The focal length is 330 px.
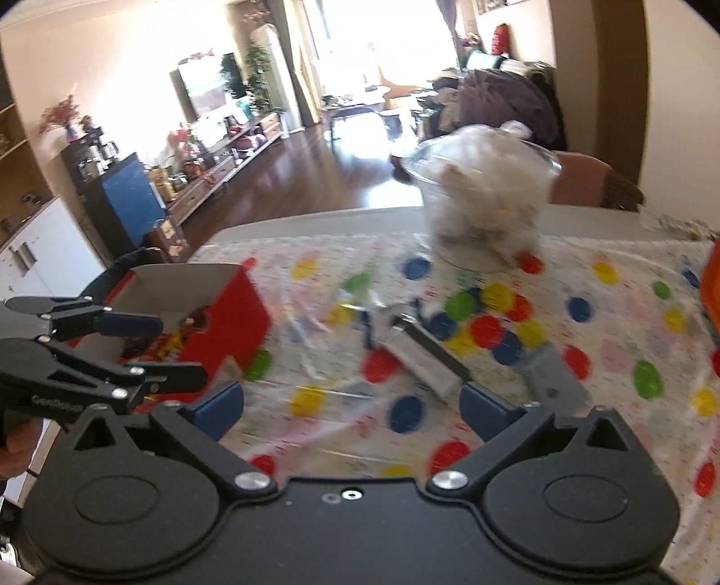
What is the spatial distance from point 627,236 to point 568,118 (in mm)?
1634

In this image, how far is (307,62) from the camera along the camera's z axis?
383.0 centimetres

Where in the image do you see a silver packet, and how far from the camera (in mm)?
(423, 356), 355 mm

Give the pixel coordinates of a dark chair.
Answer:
[135, 261]

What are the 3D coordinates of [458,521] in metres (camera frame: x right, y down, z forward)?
(0.018, 0.036, 0.046)

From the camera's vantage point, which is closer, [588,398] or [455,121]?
[588,398]

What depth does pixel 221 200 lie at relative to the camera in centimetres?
308.9

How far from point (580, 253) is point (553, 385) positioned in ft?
0.89

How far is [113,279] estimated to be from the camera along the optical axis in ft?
2.32

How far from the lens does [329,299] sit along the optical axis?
493 mm

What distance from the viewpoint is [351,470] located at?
304mm

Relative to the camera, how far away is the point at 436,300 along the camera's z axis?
0.45 m

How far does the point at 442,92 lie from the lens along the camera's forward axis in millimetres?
1650

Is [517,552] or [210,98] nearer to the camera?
[517,552]

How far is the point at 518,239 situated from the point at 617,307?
0.580 feet

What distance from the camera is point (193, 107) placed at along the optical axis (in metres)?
2.79

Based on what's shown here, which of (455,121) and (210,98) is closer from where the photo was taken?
(455,121)

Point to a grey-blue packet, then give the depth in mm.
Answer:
[554,374], 305 mm

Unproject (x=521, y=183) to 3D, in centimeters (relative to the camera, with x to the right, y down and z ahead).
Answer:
(21.8, -15.9, 37.4)

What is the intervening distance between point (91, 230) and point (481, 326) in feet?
8.69
